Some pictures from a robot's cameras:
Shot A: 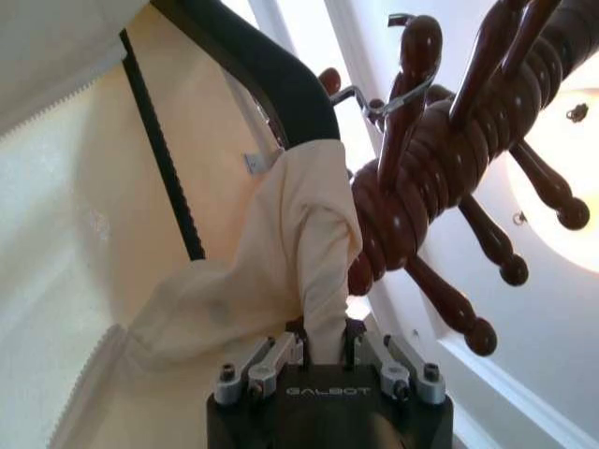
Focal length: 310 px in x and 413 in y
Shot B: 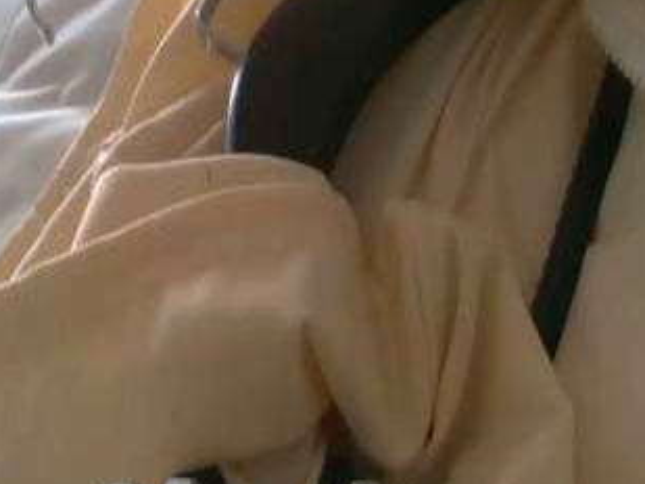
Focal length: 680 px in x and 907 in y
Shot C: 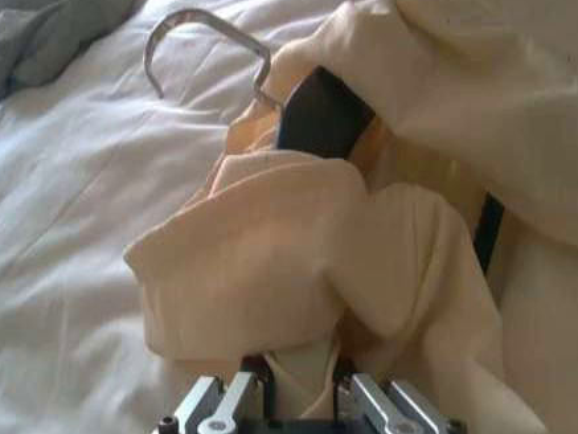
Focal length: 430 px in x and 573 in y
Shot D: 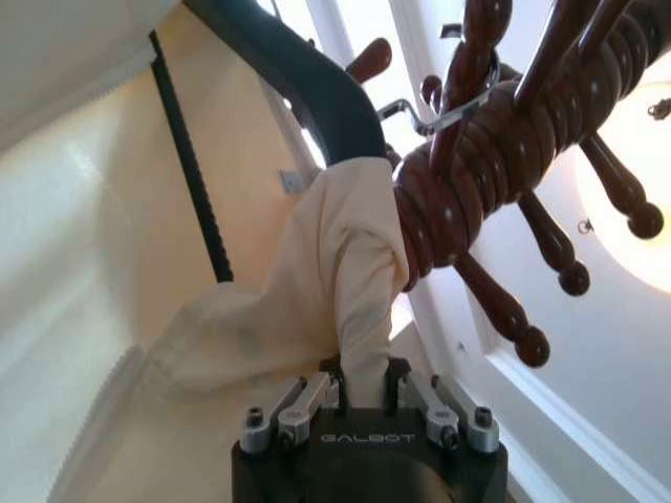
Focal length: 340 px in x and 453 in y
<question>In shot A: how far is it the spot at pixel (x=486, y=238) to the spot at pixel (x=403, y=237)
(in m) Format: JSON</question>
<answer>{"result_m": 0.125}</answer>
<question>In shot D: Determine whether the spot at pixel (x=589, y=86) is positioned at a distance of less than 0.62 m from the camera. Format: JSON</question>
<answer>{"result": true}</answer>
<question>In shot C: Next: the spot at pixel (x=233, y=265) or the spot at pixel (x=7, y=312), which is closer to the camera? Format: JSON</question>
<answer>{"result": "spot at pixel (x=233, y=265)"}</answer>
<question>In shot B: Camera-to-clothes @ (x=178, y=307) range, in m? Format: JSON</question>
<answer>{"result_m": 0.182}</answer>
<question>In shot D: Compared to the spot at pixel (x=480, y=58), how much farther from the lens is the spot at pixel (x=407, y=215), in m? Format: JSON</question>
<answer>{"result_m": 0.082}</answer>
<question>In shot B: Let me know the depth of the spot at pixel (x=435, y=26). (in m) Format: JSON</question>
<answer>{"result_m": 0.265}</answer>
